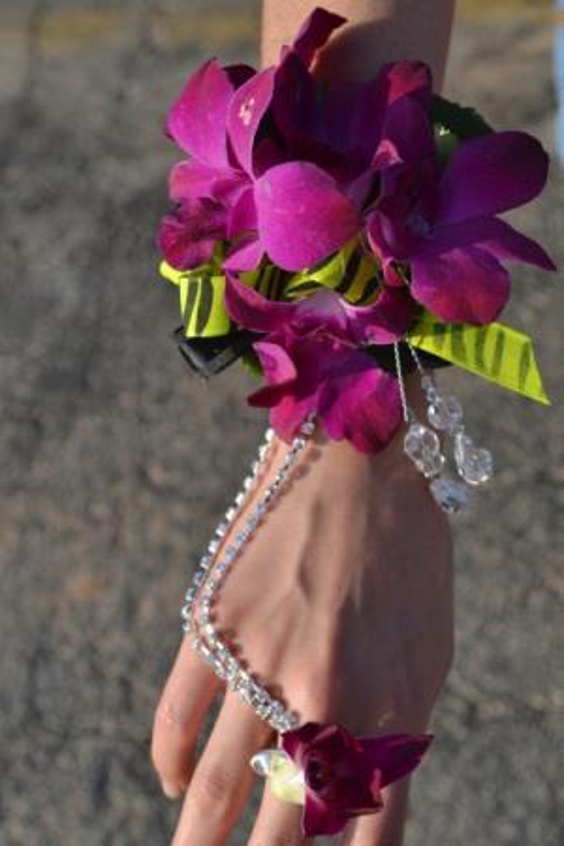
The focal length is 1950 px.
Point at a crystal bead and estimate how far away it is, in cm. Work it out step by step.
Pixel: (472, 461)
Opposite edges: (457, 435), (484, 482)
Size in the image = sqrt((484 - 457)^2 + (482 - 435)^2) = 54 px
True size ≈ 1.7 cm
Distance = focal length * true size / size in the image = 1950 * 1.7 / 54 = 61.4 cm
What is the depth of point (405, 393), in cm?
59.4
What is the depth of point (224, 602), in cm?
59.8
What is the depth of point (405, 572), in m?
0.594
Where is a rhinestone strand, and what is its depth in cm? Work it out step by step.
Pixel: (220, 570)
Opposite edges: (228, 687), (269, 431)
Size in the image = sqrt((269 - 228)^2 + (687 - 431)^2) = 259 px
True size ≈ 8.0 cm
Distance = focal length * true size / size in the image = 1950 * 8.0 / 259 = 60.2 cm
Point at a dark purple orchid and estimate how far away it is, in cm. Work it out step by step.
Pixel: (459, 224)
Opposite edges: (414, 297), (519, 132)
Size in the image = sqrt((519 - 414)^2 + (297 - 132)^2) = 196 px
True size ≈ 5.6 cm
Distance = focal length * true size / size in the image = 1950 * 5.6 / 196 = 55.7 cm
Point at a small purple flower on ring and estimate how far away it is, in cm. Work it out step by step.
Pixel: (337, 771)
Opposite edges: (269, 781), (423, 754)
Size in the image = sqrt((423 - 269)^2 + (781 - 754)^2) = 156 px
True size ≈ 4.5 cm
Distance = focal length * true size / size in the image = 1950 * 4.5 / 156 = 56.2 cm
